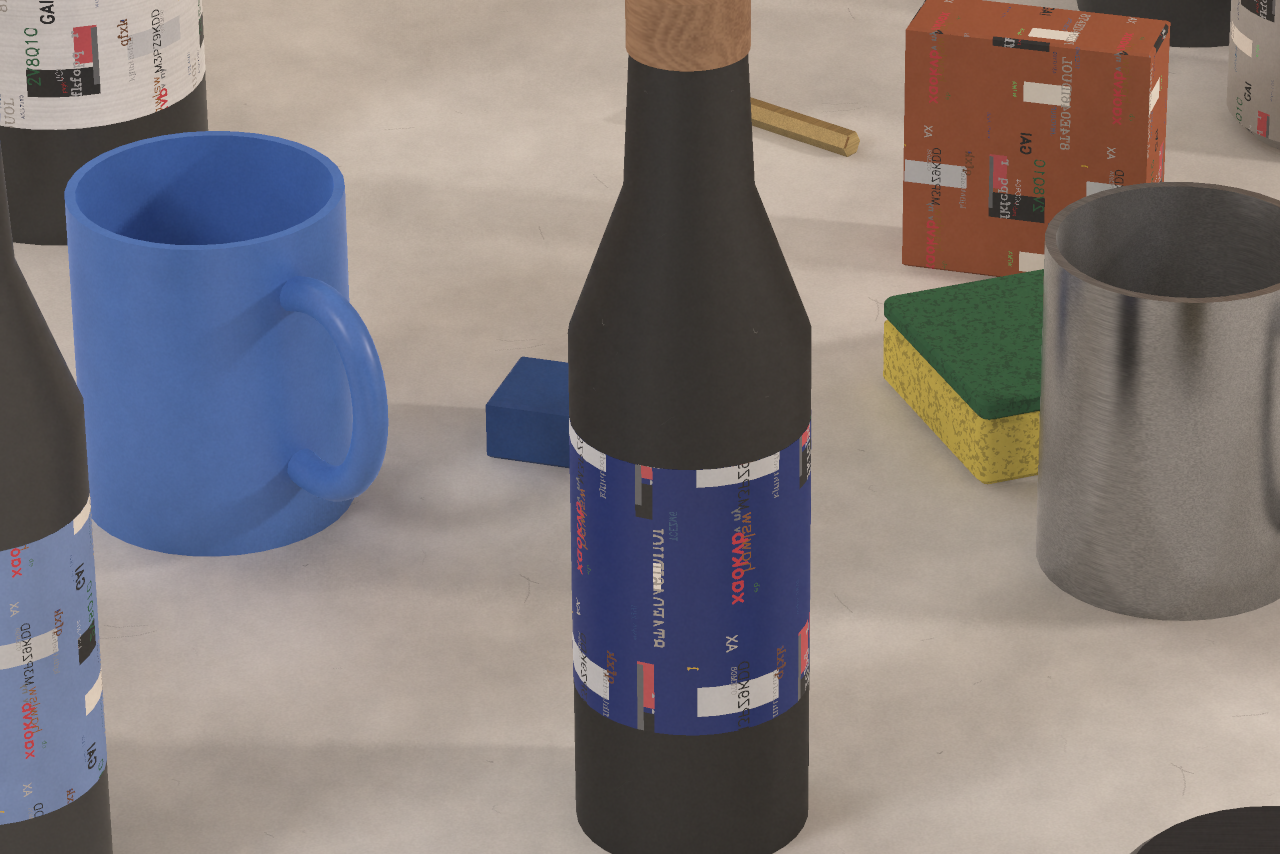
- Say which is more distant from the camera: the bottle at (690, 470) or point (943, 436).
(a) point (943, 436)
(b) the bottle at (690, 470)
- a
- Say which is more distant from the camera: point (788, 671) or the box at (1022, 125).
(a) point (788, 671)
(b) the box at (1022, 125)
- b
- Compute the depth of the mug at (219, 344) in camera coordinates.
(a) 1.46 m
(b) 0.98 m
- a
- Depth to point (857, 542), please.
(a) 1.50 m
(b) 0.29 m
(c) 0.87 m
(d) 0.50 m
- a
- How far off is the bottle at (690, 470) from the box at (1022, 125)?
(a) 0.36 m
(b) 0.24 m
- a
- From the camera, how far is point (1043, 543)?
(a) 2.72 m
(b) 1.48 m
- b
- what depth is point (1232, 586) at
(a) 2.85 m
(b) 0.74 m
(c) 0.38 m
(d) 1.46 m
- d
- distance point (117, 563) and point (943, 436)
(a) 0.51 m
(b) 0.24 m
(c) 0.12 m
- b
